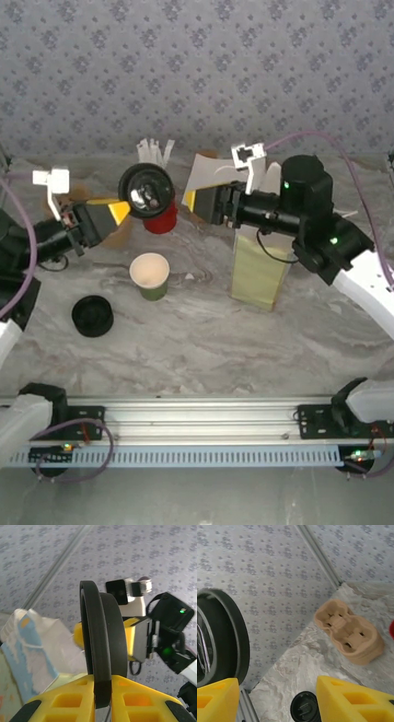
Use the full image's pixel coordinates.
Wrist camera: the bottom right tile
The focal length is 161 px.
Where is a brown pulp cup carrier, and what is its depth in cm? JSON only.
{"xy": [349, 633], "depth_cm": 46.6}
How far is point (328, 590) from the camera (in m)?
0.856
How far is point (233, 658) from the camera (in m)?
0.114
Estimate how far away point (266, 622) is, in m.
0.749
